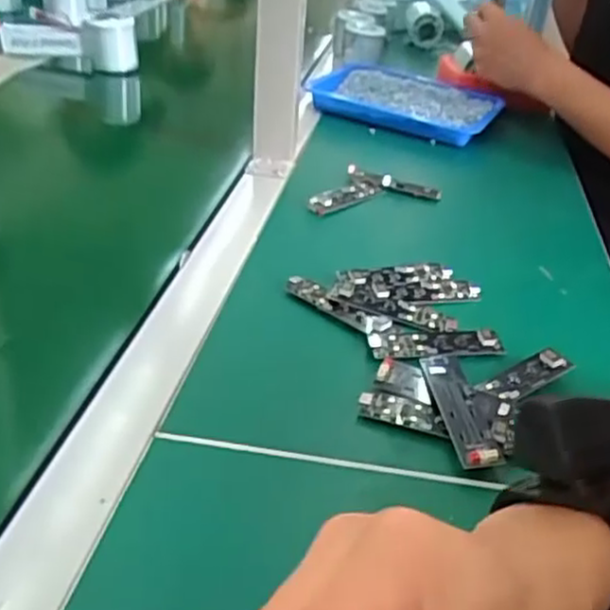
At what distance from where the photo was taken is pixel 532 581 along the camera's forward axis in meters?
0.226

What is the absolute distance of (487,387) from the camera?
44.5 centimetres

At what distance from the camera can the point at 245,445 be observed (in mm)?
397

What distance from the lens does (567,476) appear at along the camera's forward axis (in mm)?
247

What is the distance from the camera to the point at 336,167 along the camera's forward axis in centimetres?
77.1

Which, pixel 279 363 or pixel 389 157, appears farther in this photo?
pixel 389 157

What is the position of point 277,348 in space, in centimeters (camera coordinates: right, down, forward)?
(-1.7, 2.8, 48.1)

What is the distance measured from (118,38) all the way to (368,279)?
1.847 ft

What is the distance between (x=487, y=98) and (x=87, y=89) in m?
0.494

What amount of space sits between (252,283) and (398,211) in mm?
196

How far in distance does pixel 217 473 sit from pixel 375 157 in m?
0.500

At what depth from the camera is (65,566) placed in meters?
0.333

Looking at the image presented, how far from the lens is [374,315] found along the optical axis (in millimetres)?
504

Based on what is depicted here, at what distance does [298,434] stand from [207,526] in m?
0.075

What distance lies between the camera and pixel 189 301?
75.9 centimetres

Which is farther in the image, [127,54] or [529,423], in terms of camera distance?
[127,54]

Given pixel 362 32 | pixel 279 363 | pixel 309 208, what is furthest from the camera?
pixel 362 32

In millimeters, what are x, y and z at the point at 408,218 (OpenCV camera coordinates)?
(95, -79, 670)

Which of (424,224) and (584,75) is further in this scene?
(584,75)

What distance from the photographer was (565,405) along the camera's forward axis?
257 millimetres

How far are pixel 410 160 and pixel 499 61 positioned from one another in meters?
0.219

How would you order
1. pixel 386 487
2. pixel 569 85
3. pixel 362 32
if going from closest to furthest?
pixel 386 487 < pixel 569 85 < pixel 362 32

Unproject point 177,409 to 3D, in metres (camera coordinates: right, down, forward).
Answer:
(-0.069, 0.057, 0.412)
